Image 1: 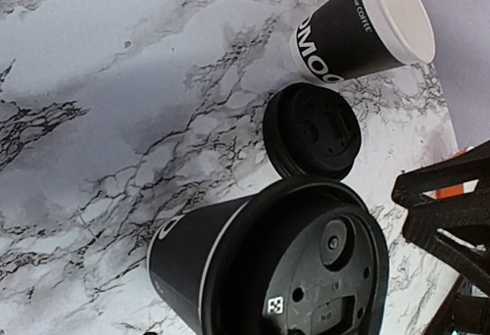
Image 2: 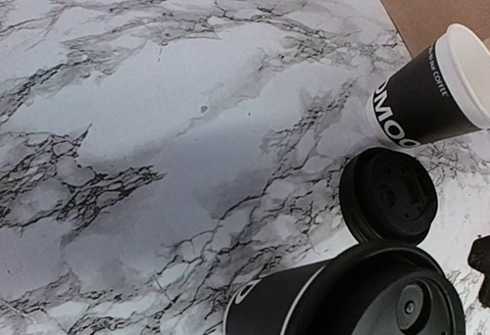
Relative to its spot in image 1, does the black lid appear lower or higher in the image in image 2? lower
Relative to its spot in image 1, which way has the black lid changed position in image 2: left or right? right
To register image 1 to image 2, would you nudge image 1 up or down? down
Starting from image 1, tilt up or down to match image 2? up
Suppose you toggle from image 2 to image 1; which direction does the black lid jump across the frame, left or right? left
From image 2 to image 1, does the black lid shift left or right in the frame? left
